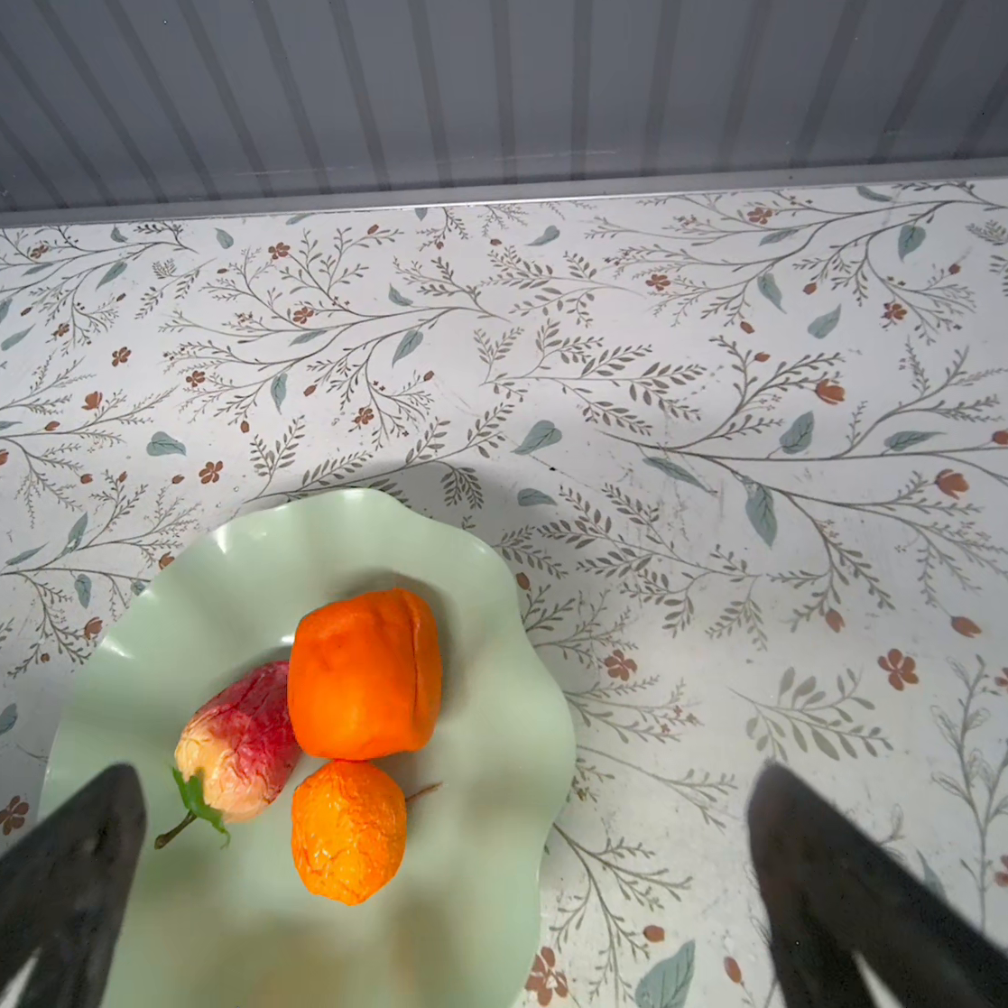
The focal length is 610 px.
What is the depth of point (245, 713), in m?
0.280
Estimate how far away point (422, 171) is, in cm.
53.0
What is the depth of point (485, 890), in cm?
23.3
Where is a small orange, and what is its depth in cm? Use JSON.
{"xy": [349, 803], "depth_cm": 25.0}
